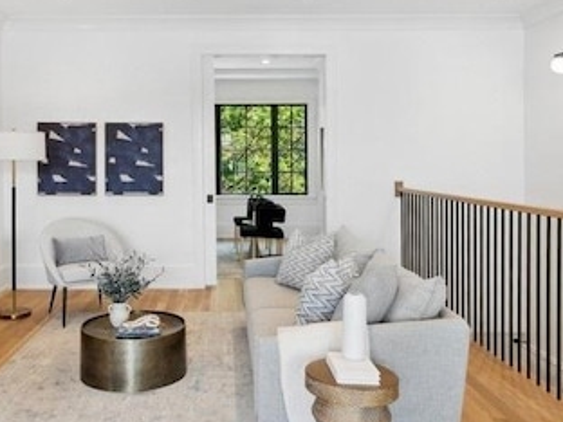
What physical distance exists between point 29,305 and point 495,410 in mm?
4031

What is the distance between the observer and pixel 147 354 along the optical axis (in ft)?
10.7

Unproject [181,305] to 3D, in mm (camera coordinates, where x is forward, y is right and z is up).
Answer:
(5428, -956, -892)

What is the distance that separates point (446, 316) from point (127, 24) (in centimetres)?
460

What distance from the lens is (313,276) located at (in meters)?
3.02

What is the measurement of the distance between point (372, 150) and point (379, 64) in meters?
0.90

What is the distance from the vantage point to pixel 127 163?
593 centimetres

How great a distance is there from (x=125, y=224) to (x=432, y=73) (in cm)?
358

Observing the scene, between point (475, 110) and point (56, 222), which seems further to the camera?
point (475, 110)

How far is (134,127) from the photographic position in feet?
19.5

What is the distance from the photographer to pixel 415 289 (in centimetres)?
273

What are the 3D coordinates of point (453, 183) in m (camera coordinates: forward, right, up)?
(6.31, 1.80, 0.30)

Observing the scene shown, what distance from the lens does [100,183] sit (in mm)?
5939

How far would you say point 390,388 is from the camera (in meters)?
2.23

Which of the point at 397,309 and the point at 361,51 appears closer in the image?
the point at 397,309

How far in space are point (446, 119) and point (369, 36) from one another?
119 centimetres

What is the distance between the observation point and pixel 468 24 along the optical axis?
6.19 metres

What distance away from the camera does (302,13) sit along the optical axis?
576 cm

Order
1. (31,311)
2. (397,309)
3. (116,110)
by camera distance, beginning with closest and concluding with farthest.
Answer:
(397,309), (31,311), (116,110)

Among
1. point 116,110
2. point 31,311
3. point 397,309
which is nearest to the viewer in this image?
point 397,309

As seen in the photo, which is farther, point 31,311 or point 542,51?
point 542,51

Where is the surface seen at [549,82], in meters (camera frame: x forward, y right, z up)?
(5.88, 2.58, 1.26)

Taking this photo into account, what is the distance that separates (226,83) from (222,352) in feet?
21.8
